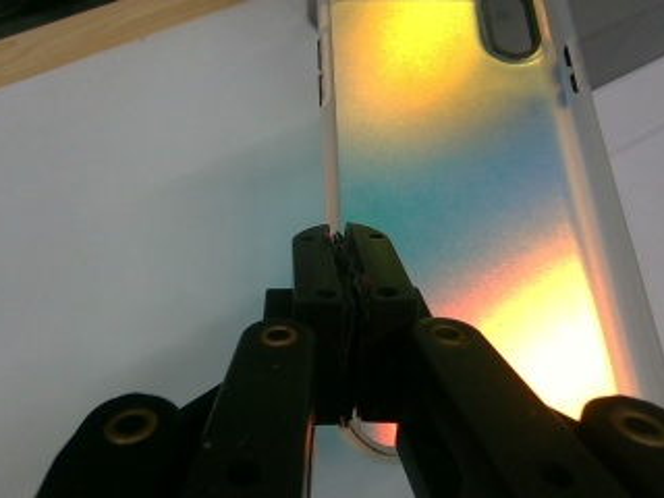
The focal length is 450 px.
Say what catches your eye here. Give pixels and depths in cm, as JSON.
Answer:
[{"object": "phone case", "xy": [457, 177], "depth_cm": 10.8}]

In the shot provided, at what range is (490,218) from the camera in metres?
0.104

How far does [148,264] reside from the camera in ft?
0.660

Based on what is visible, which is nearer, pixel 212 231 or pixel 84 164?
pixel 212 231

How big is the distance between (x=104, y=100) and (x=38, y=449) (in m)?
0.197

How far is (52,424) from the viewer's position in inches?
6.41

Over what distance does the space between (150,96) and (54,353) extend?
0.531 ft

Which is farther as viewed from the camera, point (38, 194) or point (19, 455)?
point (38, 194)

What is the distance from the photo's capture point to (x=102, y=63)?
280 mm

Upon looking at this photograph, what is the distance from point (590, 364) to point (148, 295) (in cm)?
16.5

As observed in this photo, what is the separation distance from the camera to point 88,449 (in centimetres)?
5.0

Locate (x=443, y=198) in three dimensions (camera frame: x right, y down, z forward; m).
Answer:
(0.025, -0.012, 0.106)

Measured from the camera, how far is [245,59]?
0.929 feet

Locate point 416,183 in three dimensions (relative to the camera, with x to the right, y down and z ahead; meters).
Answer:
(0.020, -0.016, 0.109)

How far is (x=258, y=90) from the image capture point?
10.51 inches

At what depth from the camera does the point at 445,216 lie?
10.4 cm

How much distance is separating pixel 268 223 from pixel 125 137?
104 mm

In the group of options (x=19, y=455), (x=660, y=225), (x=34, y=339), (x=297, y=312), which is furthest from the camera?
(x=660, y=225)
